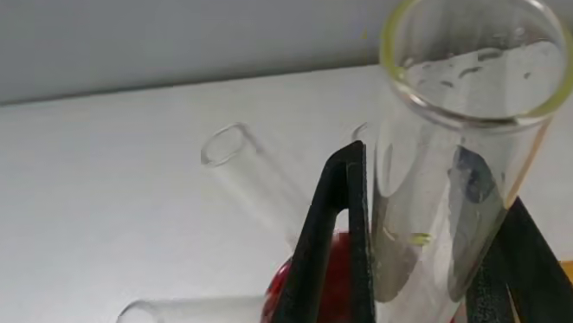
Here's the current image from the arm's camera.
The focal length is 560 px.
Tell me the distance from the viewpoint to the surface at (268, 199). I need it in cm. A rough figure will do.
about 36 cm
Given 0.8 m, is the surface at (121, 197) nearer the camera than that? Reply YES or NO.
YES
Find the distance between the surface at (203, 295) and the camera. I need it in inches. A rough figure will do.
about 14 in
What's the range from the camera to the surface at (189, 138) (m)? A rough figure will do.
about 0.39 m
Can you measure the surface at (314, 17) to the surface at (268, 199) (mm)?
about 121 mm
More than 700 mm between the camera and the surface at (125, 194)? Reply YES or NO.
NO
